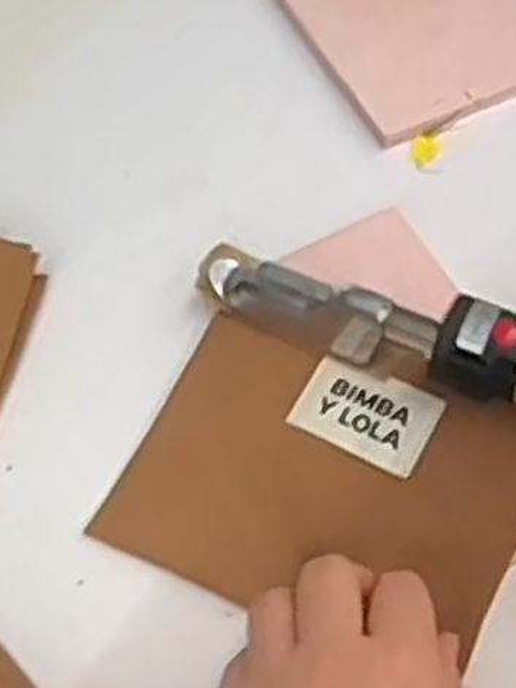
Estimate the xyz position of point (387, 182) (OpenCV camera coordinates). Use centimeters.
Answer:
(6.4, -7.7, 50.0)

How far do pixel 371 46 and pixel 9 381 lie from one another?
253 millimetres

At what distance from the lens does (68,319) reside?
18.91 inches

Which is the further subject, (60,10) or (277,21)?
(60,10)

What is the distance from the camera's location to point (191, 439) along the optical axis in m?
0.441

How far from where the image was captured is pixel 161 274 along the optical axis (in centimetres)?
49.2

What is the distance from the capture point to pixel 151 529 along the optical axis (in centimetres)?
42.0

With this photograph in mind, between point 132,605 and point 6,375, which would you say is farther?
point 6,375

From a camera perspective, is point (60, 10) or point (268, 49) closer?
point (268, 49)

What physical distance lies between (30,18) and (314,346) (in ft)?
1.057

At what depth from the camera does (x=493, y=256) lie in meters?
0.477

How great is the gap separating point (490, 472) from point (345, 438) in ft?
0.208

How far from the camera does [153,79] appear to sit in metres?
0.552

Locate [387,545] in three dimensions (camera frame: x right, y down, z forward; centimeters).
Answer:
(5.3, 8.2, 40.1)

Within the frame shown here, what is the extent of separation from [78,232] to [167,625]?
199 mm

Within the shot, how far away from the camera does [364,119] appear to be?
0.521 m

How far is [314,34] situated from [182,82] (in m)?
0.074

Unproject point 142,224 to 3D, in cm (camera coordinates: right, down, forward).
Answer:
(-5.5, -5.6, 50.5)

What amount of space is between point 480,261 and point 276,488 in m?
0.148

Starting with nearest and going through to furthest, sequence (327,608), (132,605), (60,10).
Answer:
1. (327,608)
2. (132,605)
3. (60,10)

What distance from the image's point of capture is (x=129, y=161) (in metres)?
0.525

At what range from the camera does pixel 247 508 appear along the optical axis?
1.377 feet

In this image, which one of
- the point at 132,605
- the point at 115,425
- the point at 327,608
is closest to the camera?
the point at 327,608
